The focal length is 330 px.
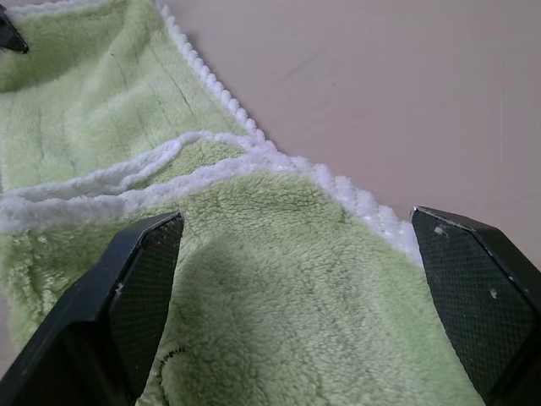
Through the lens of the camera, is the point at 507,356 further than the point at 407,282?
No

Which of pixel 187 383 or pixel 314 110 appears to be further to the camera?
pixel 314 110

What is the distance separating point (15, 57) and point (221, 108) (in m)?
0.128

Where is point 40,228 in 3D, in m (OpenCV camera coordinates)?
(-0.054, 0.006, 0.079)

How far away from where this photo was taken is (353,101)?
16.7 centimetres

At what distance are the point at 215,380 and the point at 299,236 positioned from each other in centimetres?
4.8

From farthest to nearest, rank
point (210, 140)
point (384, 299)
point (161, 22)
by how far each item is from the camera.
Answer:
point (161, 22), point (210, 140), point (384, 299)

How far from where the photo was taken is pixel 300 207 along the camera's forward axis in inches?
4.35

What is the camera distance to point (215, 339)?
0.087m

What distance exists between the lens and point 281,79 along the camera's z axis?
184mm

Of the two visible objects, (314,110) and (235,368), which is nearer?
(235,368)

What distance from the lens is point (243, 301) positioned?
9.6 centimetres

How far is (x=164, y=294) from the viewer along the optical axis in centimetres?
7.9

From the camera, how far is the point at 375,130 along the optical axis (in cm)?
15.3

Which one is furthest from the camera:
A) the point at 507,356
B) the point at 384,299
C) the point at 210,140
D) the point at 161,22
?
the point at 161,22

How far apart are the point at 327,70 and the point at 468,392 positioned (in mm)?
160

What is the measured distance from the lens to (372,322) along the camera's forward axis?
9.1 centimetres

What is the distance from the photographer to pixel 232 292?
98 millimetres

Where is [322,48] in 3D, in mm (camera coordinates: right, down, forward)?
(33, -92, 197)

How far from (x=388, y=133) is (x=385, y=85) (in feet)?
0.119

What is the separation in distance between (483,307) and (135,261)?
0.237 ft

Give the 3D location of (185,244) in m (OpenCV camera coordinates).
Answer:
(-0.025, 0.013, 0.103)

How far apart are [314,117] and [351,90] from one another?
0.028 metres
